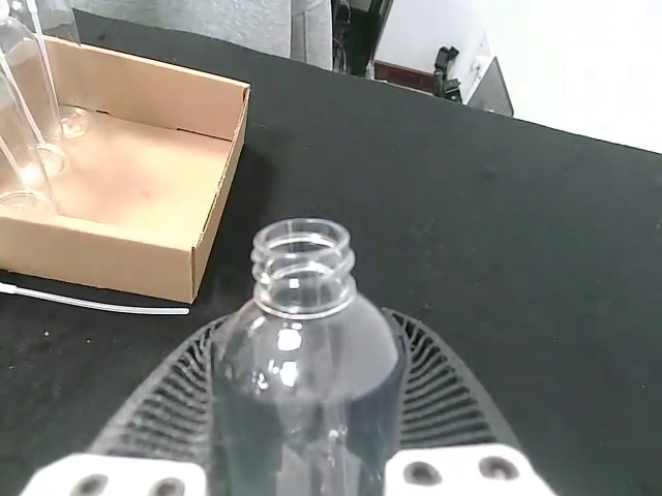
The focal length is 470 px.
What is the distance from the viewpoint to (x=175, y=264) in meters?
0.238

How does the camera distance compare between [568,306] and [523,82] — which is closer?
[568,306]

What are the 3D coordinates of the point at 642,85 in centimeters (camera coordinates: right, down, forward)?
(48.5, -24.2, 71.5)

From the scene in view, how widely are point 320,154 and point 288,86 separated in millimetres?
85

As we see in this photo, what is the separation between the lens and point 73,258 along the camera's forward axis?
0.799ft

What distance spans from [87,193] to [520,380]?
0.950 ft

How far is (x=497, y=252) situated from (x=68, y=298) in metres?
0.268

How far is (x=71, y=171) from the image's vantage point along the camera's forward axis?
0.312 meters

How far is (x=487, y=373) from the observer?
0.881ft

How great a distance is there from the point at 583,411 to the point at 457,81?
113.5cm

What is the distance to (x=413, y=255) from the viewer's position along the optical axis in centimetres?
31.1

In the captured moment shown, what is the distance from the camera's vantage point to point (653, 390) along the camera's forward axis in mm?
281

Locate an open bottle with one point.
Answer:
(304, 386)

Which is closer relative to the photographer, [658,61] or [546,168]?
[546,168]

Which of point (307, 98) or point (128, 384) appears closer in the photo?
point (128, 384)

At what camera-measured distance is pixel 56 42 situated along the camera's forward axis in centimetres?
27.7

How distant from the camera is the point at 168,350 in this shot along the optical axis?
0.248 meters

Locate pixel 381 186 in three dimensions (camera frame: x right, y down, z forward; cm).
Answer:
(4.1, -4.2, 34.6)
